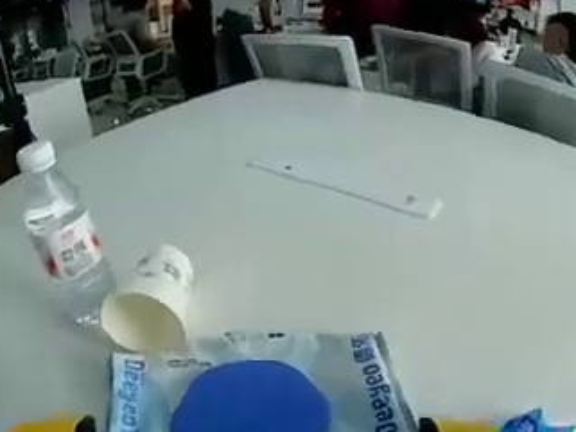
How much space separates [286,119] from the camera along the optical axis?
86.0 cm

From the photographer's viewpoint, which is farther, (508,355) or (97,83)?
(97,83)

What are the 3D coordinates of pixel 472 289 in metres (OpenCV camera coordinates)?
(0.204, 0.075, 0.375)

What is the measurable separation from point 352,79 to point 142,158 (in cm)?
73.7

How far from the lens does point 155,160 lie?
2.230ft

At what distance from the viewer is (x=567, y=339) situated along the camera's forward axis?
0.998ft

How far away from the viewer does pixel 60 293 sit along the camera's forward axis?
0.31m

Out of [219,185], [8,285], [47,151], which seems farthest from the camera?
[219,185]

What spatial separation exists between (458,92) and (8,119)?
58.08 inches

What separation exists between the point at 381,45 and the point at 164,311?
5.258ft

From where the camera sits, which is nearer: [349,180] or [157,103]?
[349,180]

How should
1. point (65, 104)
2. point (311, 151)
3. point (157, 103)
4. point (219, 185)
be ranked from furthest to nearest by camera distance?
point (157, 103)
point (65, 104)
point (311, 151)
point (219, 185)

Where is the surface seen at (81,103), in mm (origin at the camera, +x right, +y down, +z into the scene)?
(-1342, -788, 2178)

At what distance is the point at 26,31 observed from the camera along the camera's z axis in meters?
3.76

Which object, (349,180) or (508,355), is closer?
(508,355)

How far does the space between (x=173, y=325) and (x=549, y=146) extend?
96.4cm

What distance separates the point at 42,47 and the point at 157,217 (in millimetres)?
5094

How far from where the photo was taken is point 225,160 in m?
0.66

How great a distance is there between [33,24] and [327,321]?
18.296 ft

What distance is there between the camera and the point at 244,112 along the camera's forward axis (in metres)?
0.92

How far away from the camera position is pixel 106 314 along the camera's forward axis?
287 millimetres

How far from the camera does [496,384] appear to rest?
27.2cm

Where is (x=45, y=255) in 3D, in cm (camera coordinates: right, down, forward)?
(-20.4, 3.0, 27.3)
